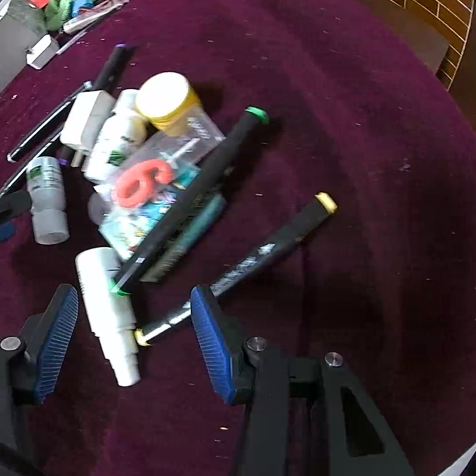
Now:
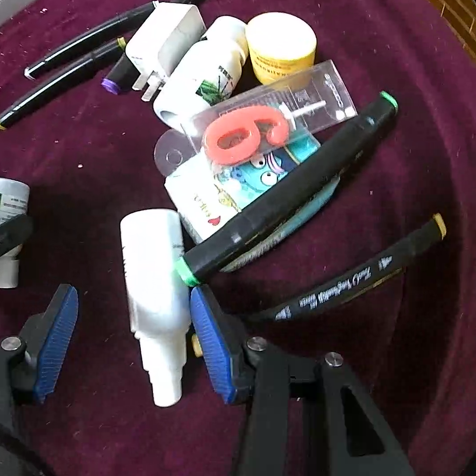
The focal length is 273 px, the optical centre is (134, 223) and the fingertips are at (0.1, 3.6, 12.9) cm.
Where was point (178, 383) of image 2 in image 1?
[135, 367]
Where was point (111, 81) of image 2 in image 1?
[64, 160]
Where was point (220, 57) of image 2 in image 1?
[122, 128]
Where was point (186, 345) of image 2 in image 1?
[133, 338]
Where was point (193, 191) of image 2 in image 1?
[117, 231]
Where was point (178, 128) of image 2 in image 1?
[100, 190]
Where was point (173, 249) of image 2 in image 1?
[107, 273]
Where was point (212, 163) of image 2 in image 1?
[124, 209]
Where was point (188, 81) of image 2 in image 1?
[101, 155]
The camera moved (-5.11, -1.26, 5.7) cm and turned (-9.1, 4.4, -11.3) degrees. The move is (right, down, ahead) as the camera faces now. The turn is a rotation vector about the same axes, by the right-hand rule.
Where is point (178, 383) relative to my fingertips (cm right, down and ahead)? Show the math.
Match in image 1: (135, 367)
Lens distortion: too large to triangulate
Depth: about 11.7 cm
Right of the camera: about 2.2 cm
Down from the camera: about 7.9 cm
Offset = (right, down, depth) - fingertips = (2.2, 7.9, 11.7) - (0.1, 3.6, 12.9) = (2.1, 4.3, -1.2) cm
Between the fingers? no
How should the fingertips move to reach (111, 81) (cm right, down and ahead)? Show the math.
Match in image 1: (64, 160)
Lens distortion: noticeable, but triangulation still works here
Corrected for the turn = (64, 160) rotated by (9.1, -4.4, 11.3) degrees = (56, 94)
Disparity in x = 56 - 111 = -55 px
Pixels from centre = 56 - 134 = -78 px
Depth = (focal length * move right - pixels from centre * move ahead) / disparity = (273 * (-5.11) - (-78) * 5.7) / (-55) = (-1395.03 - (-444.6)) / (-55) = -950.43 / (-55) = 17.3 cm
Right of the camera: about -1.6 cm
Down from the camera: about -10.0 cm
Offset = (right, down, depth) - fingertips = (-1.6, -10.0, 17.3) - (0.1, 3.6, 12.9) = (-1.7, -13.6, 4.4) cm
Between the fingers? no
